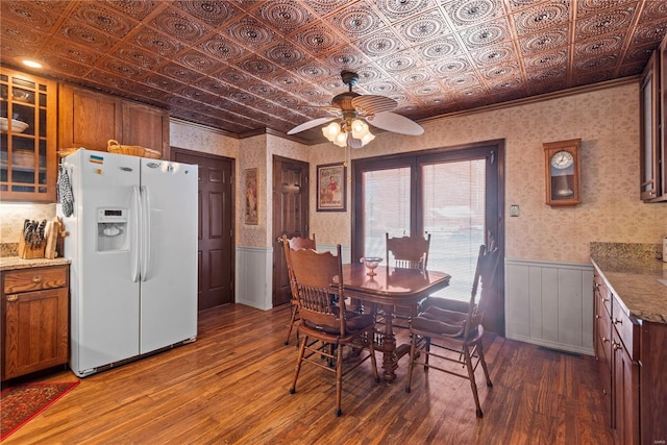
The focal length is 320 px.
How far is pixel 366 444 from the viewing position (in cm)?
182

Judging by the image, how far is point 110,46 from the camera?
2.35 m

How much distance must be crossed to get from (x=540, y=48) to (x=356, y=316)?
2455mm

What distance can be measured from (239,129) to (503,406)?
4352mm

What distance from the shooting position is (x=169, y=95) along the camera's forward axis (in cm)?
327

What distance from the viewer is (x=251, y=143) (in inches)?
184

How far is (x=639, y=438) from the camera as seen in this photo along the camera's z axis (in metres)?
1.24

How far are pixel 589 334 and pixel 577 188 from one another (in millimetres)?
1389

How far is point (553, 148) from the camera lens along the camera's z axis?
3066 millimetres

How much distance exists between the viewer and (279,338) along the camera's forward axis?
3.43 metres

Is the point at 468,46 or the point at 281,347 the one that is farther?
the point at 281,347

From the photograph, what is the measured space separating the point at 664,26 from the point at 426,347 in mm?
2774

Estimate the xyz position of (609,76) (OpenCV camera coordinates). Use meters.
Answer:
(2.44, -1.29, 2.80)

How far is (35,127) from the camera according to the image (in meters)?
2.74

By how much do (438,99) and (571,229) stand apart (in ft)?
6.11

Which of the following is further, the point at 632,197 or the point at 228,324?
the point at 228,324

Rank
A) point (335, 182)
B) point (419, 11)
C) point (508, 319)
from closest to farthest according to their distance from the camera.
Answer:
1. point (419, 11)
2. point (508, 319)
3. point (335, 182)

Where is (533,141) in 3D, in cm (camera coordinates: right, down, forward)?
(207, -84, 328)

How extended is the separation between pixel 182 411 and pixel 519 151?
3.81 metres

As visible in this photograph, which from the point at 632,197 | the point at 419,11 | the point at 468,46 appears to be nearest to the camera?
the point at 419,11

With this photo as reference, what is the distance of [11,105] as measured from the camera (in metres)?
2.63

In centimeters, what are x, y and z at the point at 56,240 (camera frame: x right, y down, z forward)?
(-240, 15, 275)

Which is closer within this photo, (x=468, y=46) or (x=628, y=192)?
(x=468, y=46)
